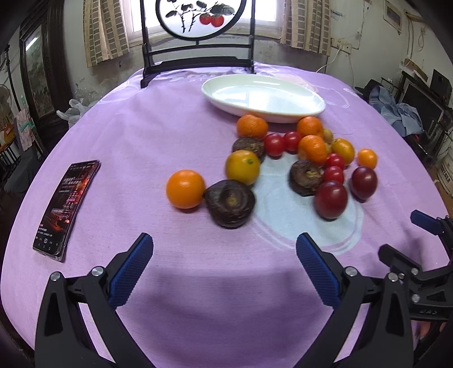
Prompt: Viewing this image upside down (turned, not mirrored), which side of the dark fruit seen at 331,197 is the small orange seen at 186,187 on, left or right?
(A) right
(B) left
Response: A

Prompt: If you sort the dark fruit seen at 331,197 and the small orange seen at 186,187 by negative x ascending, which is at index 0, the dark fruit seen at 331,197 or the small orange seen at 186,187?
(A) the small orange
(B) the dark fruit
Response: B

